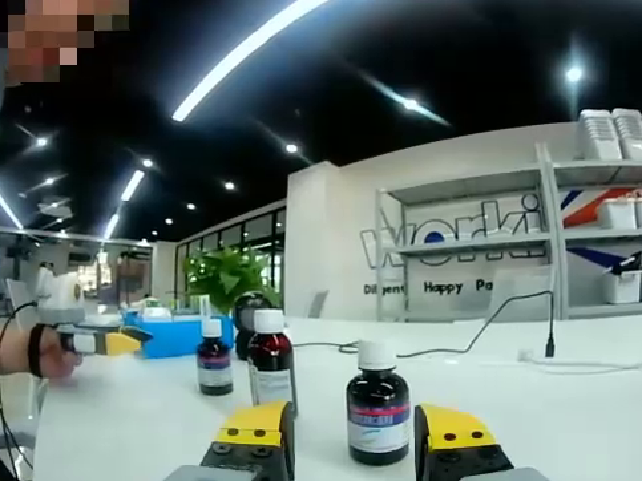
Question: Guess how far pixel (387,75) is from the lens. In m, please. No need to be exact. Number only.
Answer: 2.4

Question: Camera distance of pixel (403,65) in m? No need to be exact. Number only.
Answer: 2.2

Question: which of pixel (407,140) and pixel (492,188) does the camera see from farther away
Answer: pixel (407,140)

